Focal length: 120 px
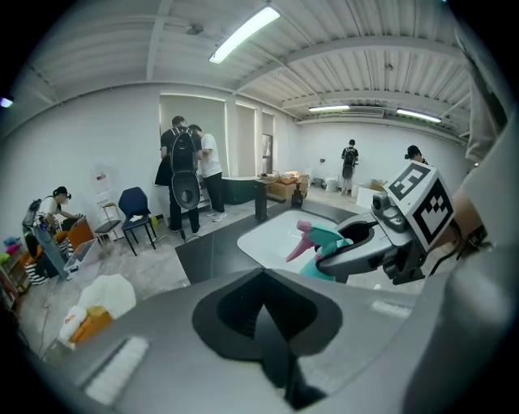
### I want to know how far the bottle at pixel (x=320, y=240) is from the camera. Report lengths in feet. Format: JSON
{"answer_ft": 0.5}

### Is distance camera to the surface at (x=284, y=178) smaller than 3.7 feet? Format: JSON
{"answer": false}

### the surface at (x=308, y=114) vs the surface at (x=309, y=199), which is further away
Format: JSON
{"answer": "surface at (x=308, y=114)"}

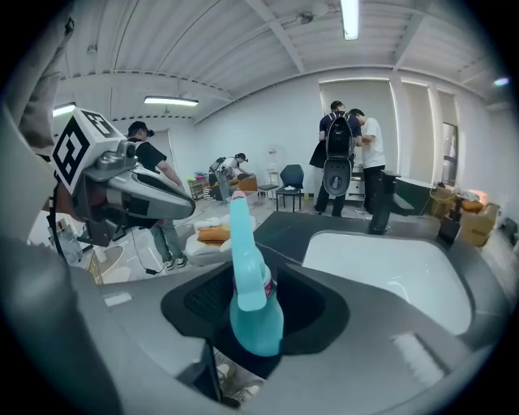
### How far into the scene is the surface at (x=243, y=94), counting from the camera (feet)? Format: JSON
{"answer_ft": 7.7}

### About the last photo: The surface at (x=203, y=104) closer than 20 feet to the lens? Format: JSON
{"answer": true}

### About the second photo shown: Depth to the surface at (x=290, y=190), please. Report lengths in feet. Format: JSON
{"answer_ft": 6.4}

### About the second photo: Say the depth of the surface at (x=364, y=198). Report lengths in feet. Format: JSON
{"answer_ft": 5.6}

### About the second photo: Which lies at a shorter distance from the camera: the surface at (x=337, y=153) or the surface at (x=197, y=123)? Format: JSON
{"answer": "surface at (x=337, y=153)"}

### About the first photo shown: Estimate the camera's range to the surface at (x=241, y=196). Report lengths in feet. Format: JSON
{"answer_ft": 8.9}

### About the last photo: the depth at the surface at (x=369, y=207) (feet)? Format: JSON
{"answer_ft": 4.7}

